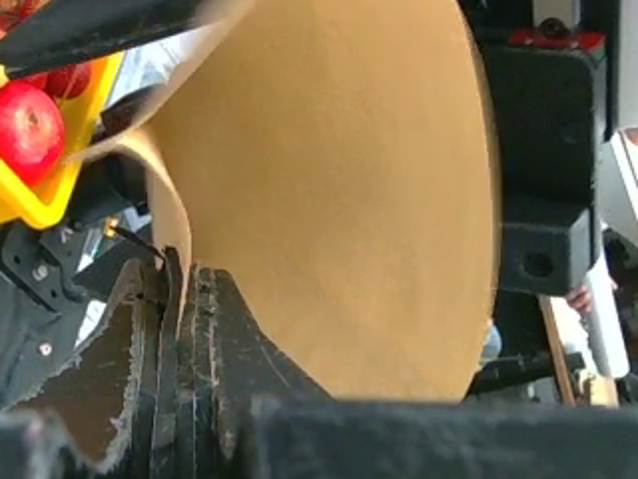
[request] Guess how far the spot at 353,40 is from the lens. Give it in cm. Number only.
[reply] 13.8
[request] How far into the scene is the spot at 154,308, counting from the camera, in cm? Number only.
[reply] 11.2
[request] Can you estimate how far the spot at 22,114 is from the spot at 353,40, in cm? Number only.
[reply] 38.0
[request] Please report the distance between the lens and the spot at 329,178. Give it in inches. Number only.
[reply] 5.7
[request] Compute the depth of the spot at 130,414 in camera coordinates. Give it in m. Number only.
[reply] 0.075
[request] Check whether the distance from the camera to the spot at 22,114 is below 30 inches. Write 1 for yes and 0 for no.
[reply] 1
